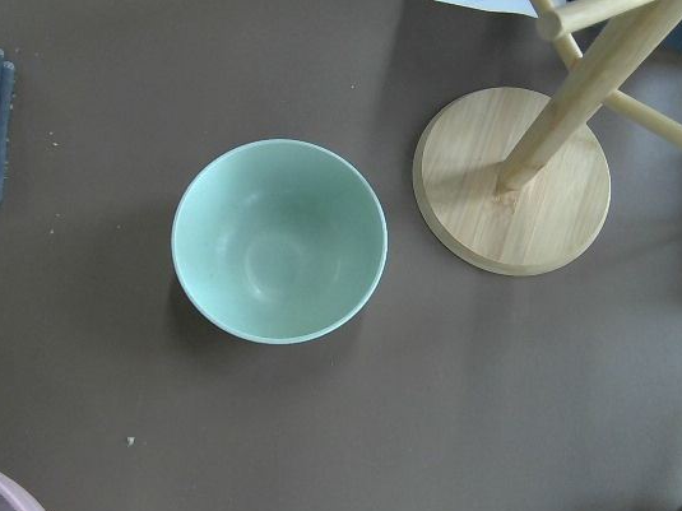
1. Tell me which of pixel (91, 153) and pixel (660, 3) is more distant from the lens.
Pixel (91, 153)
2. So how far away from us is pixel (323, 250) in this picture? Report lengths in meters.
0.414 meters
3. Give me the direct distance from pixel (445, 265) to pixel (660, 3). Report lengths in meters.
0.223 meters
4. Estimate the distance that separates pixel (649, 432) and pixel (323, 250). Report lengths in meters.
0.259 meters
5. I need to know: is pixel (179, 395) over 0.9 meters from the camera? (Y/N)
N
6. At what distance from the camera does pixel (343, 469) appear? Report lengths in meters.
0.386 meters
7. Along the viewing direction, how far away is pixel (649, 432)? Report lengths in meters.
0.405 meters
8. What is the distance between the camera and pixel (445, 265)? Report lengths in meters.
0.430 meters
